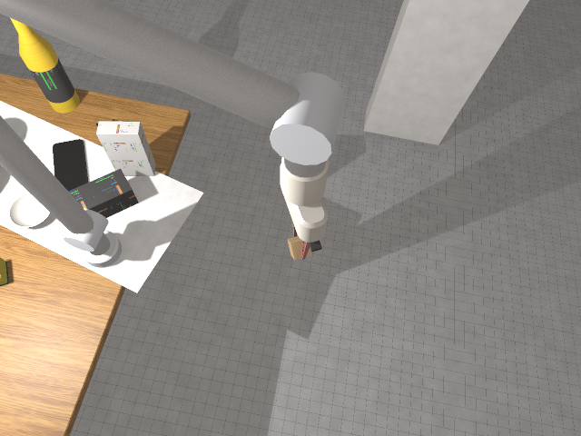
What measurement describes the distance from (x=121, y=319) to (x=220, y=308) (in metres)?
0.38

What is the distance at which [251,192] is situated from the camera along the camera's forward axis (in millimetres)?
1932

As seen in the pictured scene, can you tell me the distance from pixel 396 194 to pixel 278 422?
109.7cm

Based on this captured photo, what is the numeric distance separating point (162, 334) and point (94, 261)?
2.426 feet

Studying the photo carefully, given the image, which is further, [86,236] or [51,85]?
[51,85]

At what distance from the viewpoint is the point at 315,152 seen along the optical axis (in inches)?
16.98

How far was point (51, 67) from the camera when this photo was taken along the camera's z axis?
1.06m

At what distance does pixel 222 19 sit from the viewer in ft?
8.00

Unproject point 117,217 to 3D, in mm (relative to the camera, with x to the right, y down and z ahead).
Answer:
(-429, -1, 1058)

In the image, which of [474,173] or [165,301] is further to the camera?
[474,173]

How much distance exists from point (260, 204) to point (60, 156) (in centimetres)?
92.3

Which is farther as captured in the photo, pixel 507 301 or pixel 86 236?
pixel 507 301

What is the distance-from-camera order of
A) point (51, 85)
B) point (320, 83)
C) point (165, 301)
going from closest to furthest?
point (320, 83) < point (51, 85) < point (165, 301)

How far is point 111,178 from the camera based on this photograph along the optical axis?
1.03 meters

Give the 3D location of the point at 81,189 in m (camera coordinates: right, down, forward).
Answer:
(-0.496, -0.068, 1.011)

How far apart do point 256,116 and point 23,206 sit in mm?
882

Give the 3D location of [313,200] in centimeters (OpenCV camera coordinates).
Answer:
(2.9, -2.2, 53.5)

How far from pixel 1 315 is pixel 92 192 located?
328mm

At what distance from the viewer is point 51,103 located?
116.3cm

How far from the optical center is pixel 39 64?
1.04m

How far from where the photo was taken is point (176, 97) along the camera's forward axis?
2151 mm

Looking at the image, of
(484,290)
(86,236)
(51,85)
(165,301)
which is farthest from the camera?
(484,290)

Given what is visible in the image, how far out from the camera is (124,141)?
98.4 centimetres
